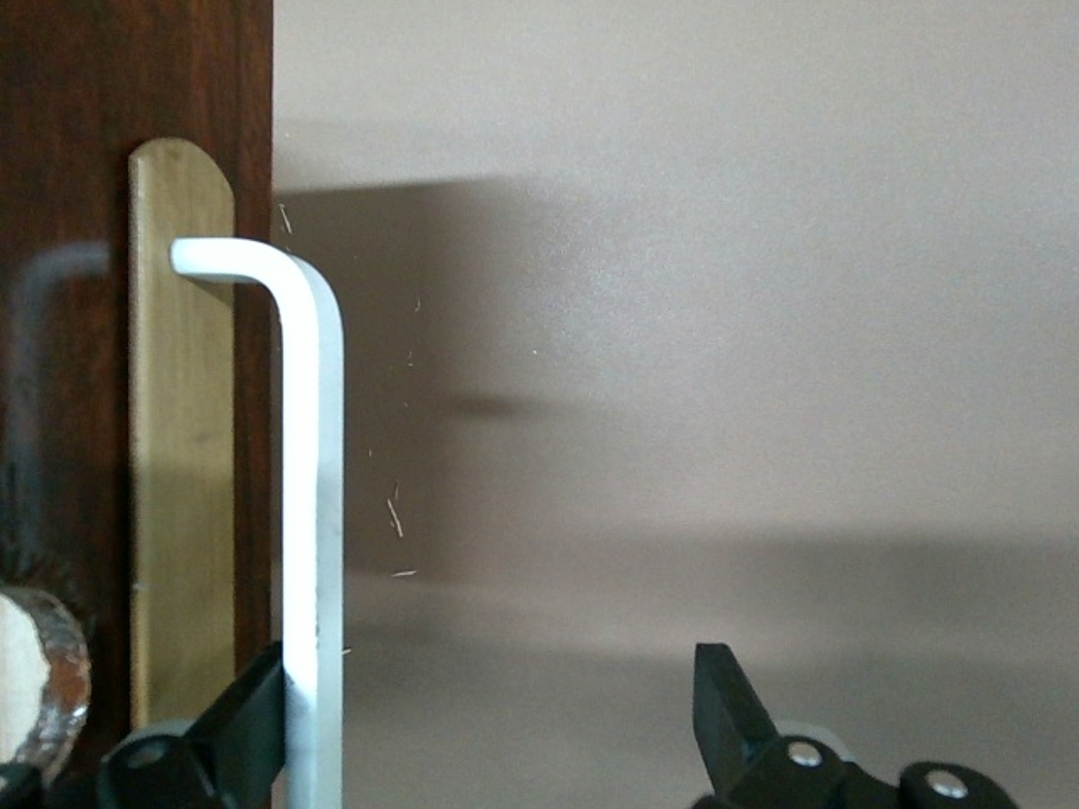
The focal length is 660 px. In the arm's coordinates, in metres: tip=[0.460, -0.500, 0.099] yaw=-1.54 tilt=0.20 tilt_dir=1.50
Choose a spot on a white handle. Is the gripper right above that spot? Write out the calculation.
White handle: at (312, 346)
Going straight down, the gripper lands at: (573, 543)
Error right in the picture ≈ -0.026 m
Error up in the picture ≈ 0.078 m
Picture right, in the arm's axes = (cos(yaw), sin(yaw)) = (cos(-1.54), sin(-1.54)) = (0.031, -1.000)
Picture up, in the arm's axes = (-sin(yaw), cos(yaw)) = (1.000, 0.031)
Move = error right * picture right + error up * picture up = -0.026 * (0.031, -1.000) + 0.078 * (1.000, 0.031) = (0.077, 0.028) m
New position = tip + move = (0.460, -0.500) + (0.077, 0.028) = (0.537, -0.472) m
Distance to move = sqrt(0.077^2 + 0.028^2) = 0.082 m
Lined up (within 0.02 m)? 0.082 >= 0.02, so no
